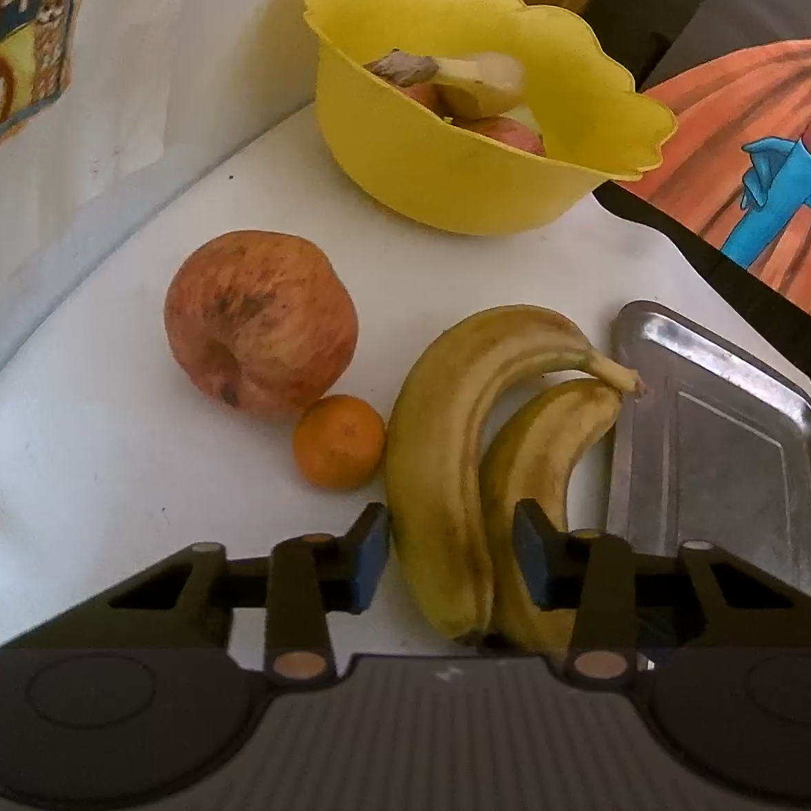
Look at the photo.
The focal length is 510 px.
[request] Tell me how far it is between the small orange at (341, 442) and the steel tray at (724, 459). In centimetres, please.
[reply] Around 22.9 cm.
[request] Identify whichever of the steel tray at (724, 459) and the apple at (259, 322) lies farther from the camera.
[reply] The steel tray.
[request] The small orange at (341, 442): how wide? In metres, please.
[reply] Around 0.032 m.
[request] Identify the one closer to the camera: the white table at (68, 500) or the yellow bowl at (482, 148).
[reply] The white table.
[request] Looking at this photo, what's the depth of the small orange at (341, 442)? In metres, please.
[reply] Around 0.166 m.
